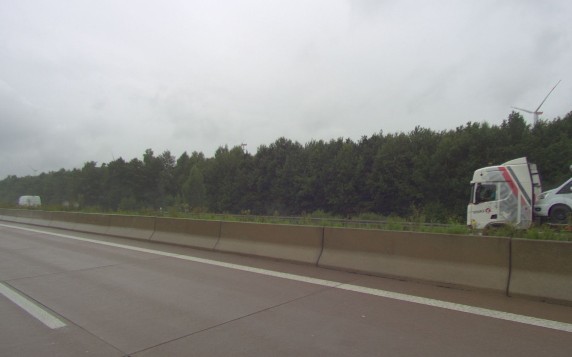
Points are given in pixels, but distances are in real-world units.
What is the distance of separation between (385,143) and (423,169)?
13.2 m

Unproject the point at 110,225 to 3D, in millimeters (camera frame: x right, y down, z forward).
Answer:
(-6821, 1786, 14869)

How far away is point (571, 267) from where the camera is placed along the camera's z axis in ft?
16.0

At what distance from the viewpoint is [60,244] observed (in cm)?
1303

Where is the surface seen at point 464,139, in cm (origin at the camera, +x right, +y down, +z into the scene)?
(2554, -540, 5285)

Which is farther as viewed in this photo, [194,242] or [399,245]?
[194,242]

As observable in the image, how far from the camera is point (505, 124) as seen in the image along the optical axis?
169 ft

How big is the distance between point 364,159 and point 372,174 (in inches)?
223

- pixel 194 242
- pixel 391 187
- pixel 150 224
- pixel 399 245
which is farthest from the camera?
pixel 391 187

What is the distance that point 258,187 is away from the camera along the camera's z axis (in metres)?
77.3

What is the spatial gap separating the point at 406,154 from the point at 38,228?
52046 millimetres

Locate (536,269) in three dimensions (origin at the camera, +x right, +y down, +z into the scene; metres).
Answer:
(3.52, 1.24, 5.11)

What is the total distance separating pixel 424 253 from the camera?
20.6 ft

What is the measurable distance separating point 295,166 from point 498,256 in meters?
67.0

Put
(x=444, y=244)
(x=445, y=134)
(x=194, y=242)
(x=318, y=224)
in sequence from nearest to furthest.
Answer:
(x=444, y=244) < (x=318, y=224) < (x=194, y=242) < (x=445, y=134)

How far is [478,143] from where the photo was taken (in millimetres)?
50379

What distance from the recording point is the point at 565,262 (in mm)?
4961

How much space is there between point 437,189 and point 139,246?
47897mm

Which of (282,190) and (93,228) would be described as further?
(282,190)

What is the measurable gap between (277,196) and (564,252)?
67.0 m

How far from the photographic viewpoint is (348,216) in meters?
7.78

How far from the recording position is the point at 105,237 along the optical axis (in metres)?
14.6

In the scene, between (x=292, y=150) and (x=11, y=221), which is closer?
(x=11, y=221)
